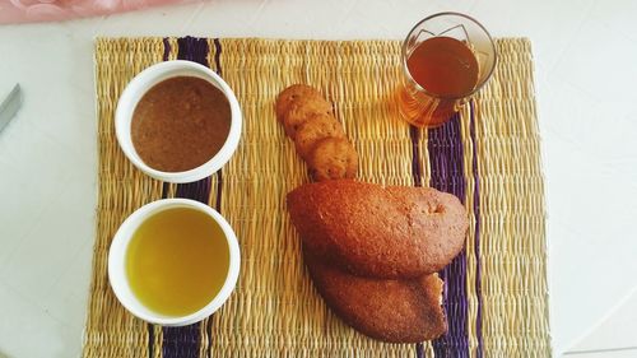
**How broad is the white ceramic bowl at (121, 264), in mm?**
Somewhere near 86 millimetres.

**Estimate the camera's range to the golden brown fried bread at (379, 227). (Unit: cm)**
The depth is 55.3 centimetres.

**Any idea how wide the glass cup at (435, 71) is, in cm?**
Just about 6.1 centimetres.

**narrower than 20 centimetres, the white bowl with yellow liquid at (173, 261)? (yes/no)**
Yes.

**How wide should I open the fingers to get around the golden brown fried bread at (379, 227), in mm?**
My estimate is 58 millimetres.

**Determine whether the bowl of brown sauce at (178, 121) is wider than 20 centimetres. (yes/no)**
No.

